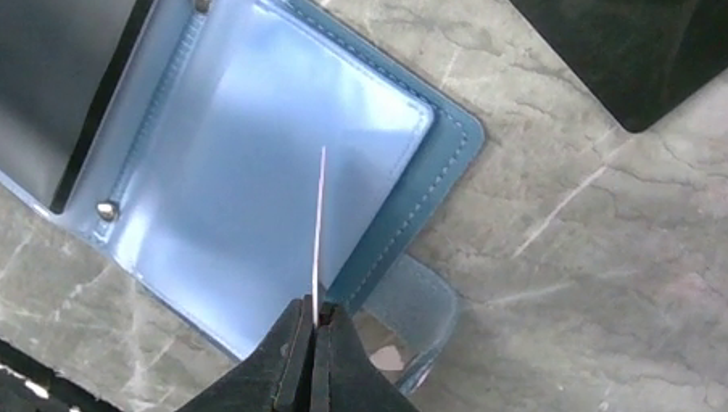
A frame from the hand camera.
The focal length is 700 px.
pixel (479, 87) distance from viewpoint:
7 inches.
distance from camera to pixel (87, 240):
9 inches.
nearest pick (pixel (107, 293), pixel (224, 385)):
Pixel (224, 385).
